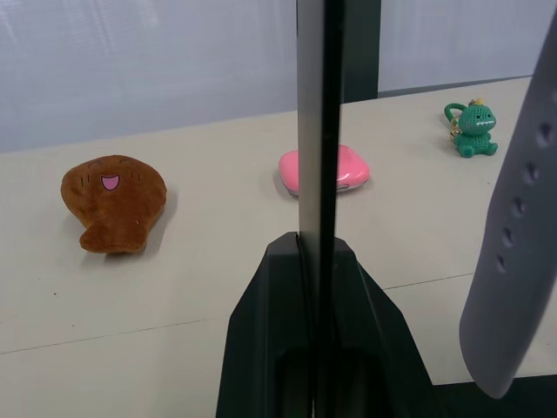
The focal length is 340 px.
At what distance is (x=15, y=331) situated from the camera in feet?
0.727

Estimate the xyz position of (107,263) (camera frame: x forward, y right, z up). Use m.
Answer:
(0.269, -0.136, -0.042)

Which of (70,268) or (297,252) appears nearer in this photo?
(297,252)

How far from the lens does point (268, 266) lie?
7.6 centimetres

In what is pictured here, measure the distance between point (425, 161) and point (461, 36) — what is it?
52.1 cm

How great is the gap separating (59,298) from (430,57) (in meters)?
0.764

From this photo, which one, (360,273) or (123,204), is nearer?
(360,273)

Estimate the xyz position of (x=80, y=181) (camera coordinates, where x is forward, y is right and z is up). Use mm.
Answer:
(284, -166, 24)

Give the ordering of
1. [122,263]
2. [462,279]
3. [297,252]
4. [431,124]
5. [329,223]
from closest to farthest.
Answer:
[329,223], [297,252], [462,279], [122,263], [431,124]

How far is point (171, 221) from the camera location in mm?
308

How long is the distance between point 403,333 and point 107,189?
273mm

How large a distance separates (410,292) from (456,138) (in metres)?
0.218

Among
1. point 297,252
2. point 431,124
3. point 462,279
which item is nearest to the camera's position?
point 297,252

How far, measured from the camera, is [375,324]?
65 millimetres

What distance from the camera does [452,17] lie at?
671 mm

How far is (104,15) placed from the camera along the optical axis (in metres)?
0.588

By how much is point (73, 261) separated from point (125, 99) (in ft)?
1.599

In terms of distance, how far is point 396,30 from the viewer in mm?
674

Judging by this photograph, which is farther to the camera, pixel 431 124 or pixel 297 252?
pixel 431 124

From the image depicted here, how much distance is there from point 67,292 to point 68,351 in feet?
0.193

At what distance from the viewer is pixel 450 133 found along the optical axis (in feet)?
1.251

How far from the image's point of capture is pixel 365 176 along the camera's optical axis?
0.306 metres

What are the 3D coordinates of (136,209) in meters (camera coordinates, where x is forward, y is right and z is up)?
(0.277, -0.116, 0.001)
